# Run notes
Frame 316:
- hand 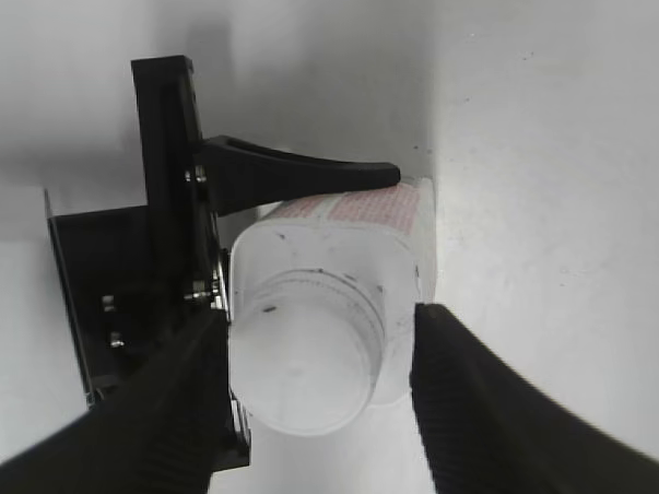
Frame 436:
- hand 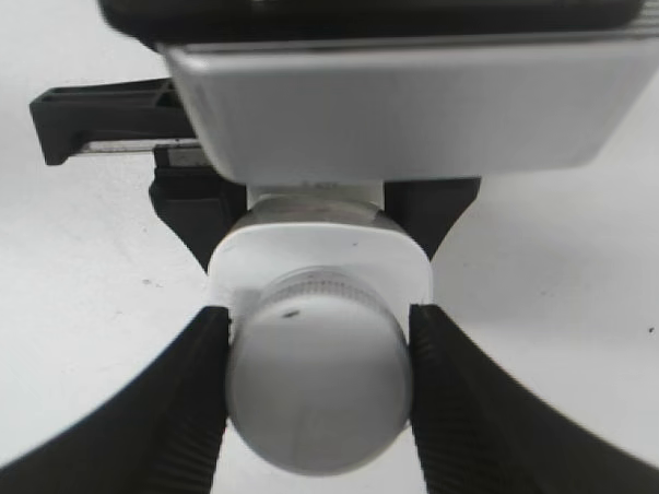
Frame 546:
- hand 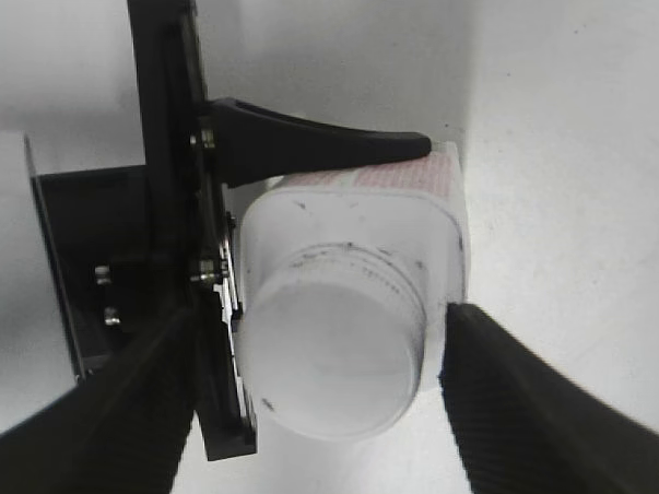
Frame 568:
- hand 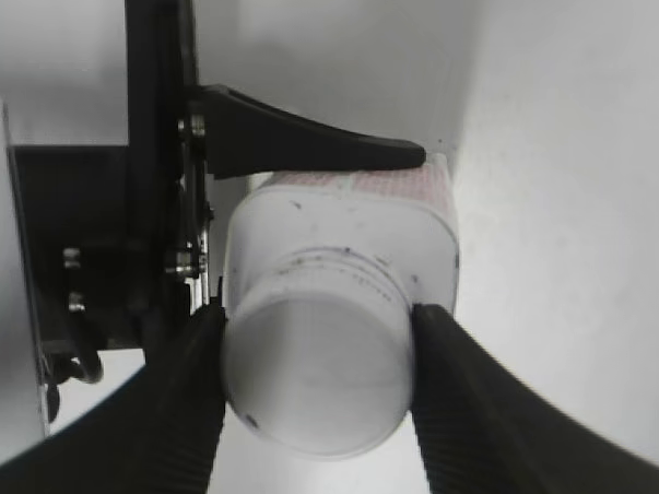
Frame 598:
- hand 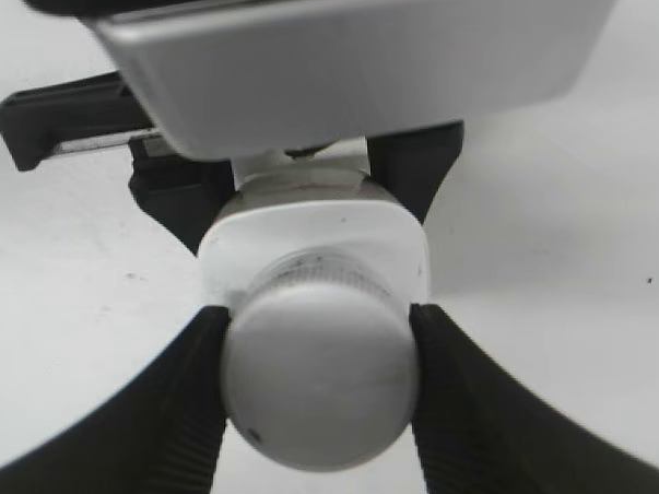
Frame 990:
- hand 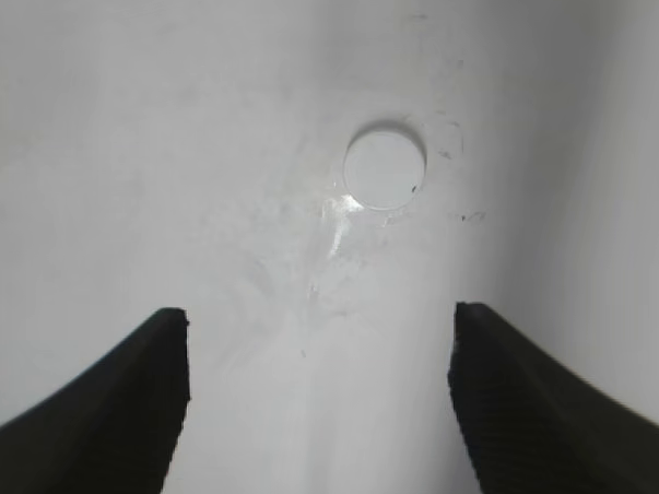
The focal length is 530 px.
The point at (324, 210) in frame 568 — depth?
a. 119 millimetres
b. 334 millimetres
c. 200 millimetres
a.
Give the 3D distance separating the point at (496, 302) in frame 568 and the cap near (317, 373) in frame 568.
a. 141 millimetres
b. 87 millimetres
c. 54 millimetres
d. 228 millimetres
a.
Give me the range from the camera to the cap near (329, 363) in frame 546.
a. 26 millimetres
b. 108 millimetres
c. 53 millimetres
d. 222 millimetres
b.
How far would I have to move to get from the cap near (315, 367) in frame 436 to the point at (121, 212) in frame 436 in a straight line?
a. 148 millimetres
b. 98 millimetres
a.
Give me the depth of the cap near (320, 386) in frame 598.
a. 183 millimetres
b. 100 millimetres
b.
